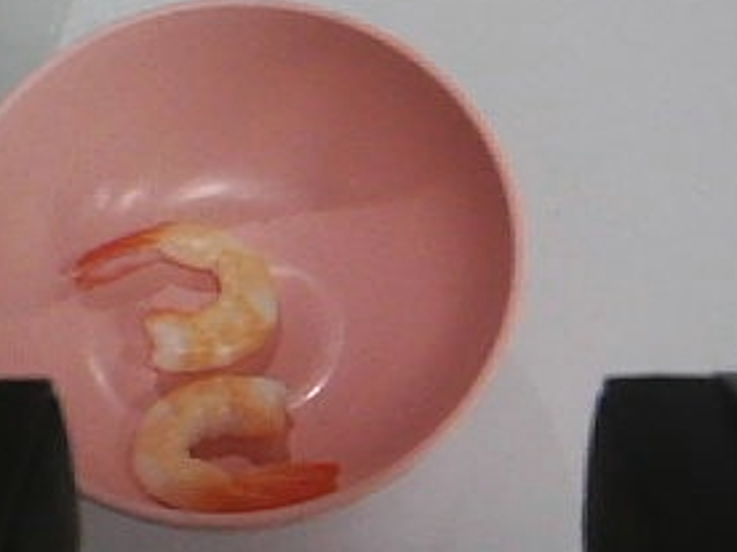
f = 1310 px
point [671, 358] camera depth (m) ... 0.360
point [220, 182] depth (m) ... 0.357
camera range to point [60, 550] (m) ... 0.109
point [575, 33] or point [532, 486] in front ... point [532, 486]
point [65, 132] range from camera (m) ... 0.330
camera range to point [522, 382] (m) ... 0.355
